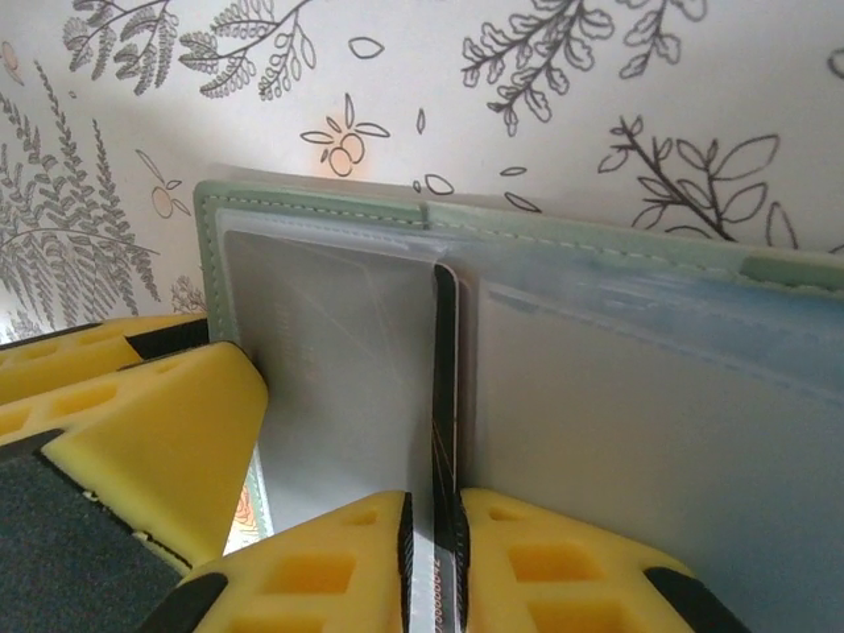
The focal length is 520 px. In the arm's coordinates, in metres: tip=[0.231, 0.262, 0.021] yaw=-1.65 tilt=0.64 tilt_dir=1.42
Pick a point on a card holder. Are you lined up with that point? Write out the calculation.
Card holder: at (330, 343)
Spot straight below the gripper: (438, 505)
Offset right in the picture ≈ -0.026 m
Offset up in the picture ≈ 0.026 m
Picture right, in the arm's axes = (cos(yaw), sin(yaw)) = (cos(-1.65), sin(-1.65)) = (-0.079, -0.997)
Picture up, in the arm's axes = (-sin(yaw), cos(yaw)) = (0.997, -0.079)
Move = offset right * picture right + offset up * picture up = -0.026 * (-0.079, -0.997) + 0.026 * (0.997, -0.079) = (0.028, 0.024) m
Goal = tip + move = (0.231, 0.262) + (0.028, 0.024) = (0.259, 0.286) m
Length of the move = sqrt(0.028^2 + 0.024^2) = 0.037 m
Lined up (within 0.02 m)? 0.037 >= 0.02, so no
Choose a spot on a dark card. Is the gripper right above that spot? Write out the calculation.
Dark card: at (445, 369)
Spot straight below the gripper: (438, 505)
Offset right in the picture ≈ 0.001 m
Offset up in the picture ≈ 0.028 m
Picture right, in the arm's axes = (cos(yaw), sin(yaw)) = (cos(-1.65), sin(-1.65)) = (-0.079, -0.997)
Picture up, in the arm's axes = (-sin(yaw), cos(yaw)) = (0.997, -0.079)
Move = offset right * picture right + offset up * picture up = 0.001 * (-0.079, -0.997) + 0.028 * (0.997, -0.079) = (0.028, -0.003) m
Goal = tip + move = (0.231, 0.262) + (0.028, -0.003) = (0.259, 0.259) m
Length of the move = sqrt(0.028^2 + (-0.003)^2) = 0.028 m
Lined up (within 0.02 m)? 0.028 >= 0.02, so no
